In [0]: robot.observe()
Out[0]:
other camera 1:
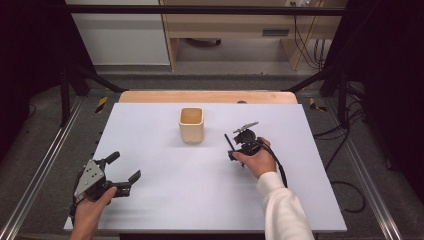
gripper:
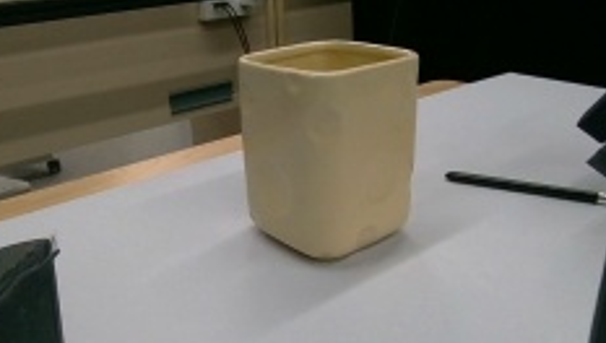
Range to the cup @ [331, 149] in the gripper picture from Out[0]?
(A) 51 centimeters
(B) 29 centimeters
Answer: B
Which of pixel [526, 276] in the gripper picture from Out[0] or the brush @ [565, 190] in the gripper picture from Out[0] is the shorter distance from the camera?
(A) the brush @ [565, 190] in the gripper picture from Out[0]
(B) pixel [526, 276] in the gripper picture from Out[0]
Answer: B
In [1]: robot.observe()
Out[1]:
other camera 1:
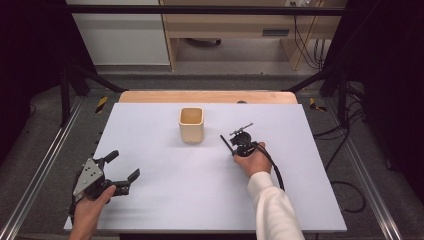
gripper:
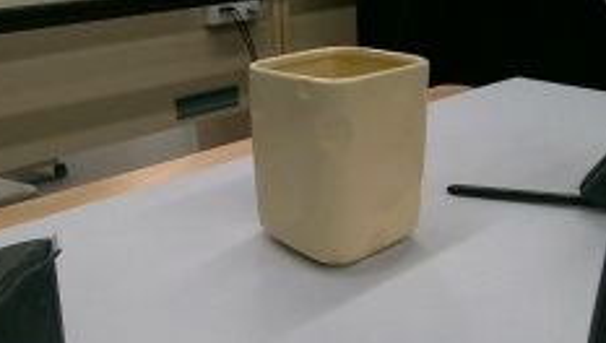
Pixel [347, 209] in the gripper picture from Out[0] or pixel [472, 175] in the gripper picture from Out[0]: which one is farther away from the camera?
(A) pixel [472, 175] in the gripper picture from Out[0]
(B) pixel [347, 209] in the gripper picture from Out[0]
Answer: A
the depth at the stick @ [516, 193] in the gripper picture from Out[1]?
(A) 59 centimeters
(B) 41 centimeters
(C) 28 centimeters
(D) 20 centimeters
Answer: B
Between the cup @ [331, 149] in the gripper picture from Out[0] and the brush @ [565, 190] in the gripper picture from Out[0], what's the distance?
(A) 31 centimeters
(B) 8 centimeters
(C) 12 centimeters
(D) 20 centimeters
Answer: D
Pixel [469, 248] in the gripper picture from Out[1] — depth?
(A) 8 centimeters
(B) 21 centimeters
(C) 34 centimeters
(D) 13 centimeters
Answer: C
